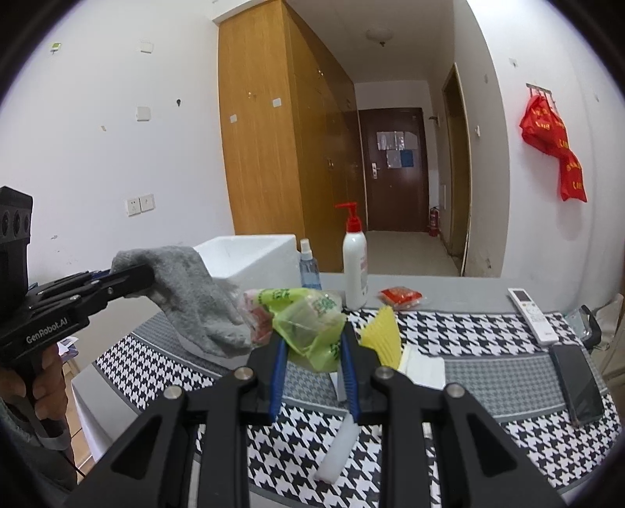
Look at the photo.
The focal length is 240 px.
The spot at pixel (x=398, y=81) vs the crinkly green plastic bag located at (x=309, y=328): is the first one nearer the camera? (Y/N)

N

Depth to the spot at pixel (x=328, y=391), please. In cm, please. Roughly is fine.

About 28 cm.

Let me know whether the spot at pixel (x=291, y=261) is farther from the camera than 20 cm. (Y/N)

Y

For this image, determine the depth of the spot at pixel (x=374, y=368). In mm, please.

It's roughly 79 mm from the lens.

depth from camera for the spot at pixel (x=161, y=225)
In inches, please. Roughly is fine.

Around 45 in.

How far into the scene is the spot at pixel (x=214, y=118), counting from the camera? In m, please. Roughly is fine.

1.39 m from the camera.

